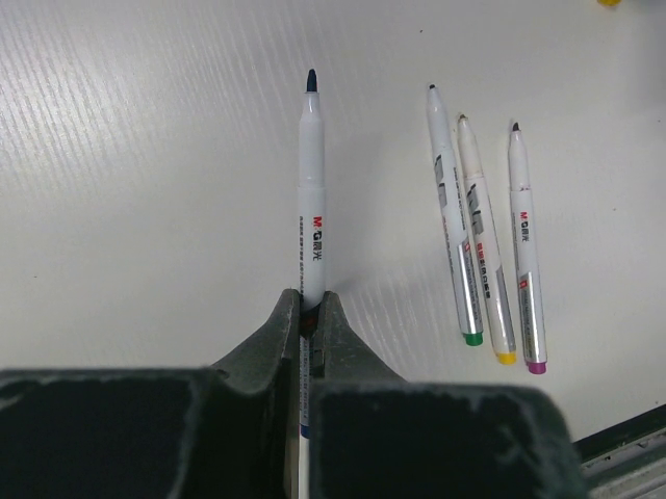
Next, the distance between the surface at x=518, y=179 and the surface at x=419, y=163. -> About 5.2 centimeters
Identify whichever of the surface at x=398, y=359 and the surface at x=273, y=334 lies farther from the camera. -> The surface at x=398, y=359
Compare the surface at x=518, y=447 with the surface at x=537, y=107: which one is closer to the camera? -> The surface at x=518, y=447
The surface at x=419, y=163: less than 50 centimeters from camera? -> Yes
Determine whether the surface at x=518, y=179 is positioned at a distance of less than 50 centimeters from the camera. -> Yes
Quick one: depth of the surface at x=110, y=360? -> About 18.0 centimeters
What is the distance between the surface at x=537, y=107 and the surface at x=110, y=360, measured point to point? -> About 23.7 centimeters
